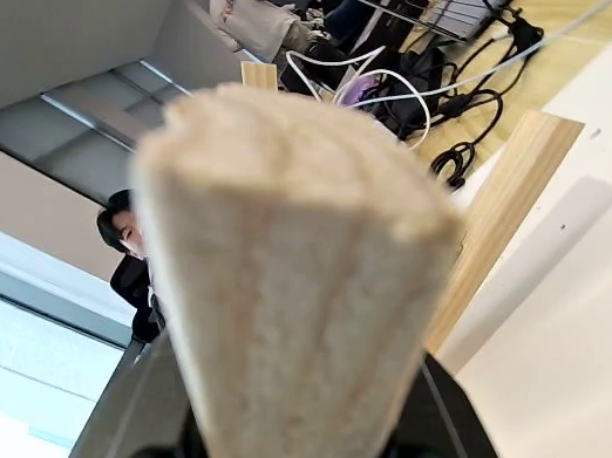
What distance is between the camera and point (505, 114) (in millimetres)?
423

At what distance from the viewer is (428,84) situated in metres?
0.61

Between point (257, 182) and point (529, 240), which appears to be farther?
point (529, 240)

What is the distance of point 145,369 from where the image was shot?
0.210ft

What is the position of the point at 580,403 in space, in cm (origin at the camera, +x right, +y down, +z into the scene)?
(14.6, 9.3, 18.8)

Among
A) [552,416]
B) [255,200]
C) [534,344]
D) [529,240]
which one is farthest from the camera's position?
[529,240]

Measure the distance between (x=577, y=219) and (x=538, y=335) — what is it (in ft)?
0.30

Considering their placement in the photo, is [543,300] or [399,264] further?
[543,300]

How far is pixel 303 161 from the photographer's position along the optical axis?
0.05 meters

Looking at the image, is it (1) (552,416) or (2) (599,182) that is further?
(2) (599,182)

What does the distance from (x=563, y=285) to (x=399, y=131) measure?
0.38m

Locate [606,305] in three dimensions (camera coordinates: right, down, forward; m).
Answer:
(0.174, 0.045, 0.212)

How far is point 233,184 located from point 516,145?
0.684 ft

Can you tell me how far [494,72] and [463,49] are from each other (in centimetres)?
16.0

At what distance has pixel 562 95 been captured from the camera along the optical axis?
0.35 metres

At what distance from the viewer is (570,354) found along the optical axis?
0.21m

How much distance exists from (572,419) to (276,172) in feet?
0.75

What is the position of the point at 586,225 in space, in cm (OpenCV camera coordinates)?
(19.1, -0.1, 25.5)

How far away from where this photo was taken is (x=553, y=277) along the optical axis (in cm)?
25.0

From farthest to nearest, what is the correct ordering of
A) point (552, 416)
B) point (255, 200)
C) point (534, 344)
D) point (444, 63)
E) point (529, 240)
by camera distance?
1. point (444, 63)
2. point (529, 240)
3. point (534, 344)
4. point (552, 416)
5. point (255, 200)

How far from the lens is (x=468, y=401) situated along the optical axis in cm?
6.3

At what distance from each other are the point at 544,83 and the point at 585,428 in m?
0.34

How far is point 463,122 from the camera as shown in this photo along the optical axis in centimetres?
49.1
